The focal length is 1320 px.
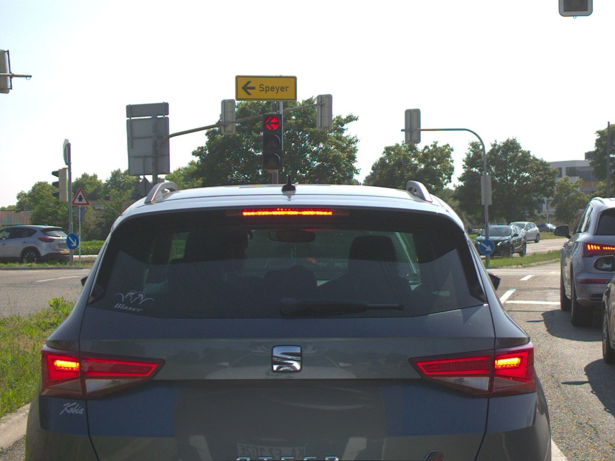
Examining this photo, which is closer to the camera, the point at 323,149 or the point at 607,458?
the point at 607,458

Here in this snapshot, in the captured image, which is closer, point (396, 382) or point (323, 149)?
point (396, 382)

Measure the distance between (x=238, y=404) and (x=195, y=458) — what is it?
0.68 ft

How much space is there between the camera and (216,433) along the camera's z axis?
400 centimetres

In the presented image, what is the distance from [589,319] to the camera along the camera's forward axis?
16478 mm

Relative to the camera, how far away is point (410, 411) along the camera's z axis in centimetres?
404

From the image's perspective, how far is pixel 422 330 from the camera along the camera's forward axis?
13.0ft

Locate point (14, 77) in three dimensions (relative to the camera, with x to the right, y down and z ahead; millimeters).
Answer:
(-9018, -4672, 40494)

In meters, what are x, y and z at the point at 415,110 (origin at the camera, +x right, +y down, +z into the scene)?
(4.22, -4.65, 51.31)

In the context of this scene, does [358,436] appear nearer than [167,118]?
Yes

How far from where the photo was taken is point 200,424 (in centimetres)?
382

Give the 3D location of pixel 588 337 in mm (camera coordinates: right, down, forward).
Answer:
(3301, 1243, 15452)

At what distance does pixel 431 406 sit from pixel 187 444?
0.75 metres

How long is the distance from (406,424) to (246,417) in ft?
1.61

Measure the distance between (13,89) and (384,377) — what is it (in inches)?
1499

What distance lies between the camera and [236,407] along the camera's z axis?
403 centimetres

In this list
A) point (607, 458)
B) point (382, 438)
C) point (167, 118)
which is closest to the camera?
point (382, 438)

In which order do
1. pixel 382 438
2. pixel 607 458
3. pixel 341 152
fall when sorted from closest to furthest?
pixel 382 438 < pixel 607 458 < pixel 341 152

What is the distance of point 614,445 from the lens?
8441mm

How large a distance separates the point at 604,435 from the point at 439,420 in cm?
498

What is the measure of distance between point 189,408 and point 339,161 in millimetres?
65184

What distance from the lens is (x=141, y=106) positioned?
53018mm

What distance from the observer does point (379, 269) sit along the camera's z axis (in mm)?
4039
